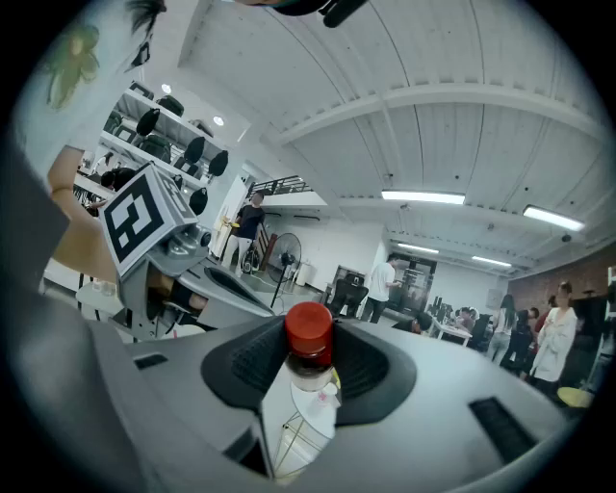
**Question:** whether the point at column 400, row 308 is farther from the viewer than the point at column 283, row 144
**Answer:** yes

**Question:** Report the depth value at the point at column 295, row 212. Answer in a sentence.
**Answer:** The distance from the camera to the point at column 295, row 212 is 6.04 m.

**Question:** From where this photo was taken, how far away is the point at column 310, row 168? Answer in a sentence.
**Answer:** The z-distance from the camera to the point at column 310, row 168 is 2.75 m.

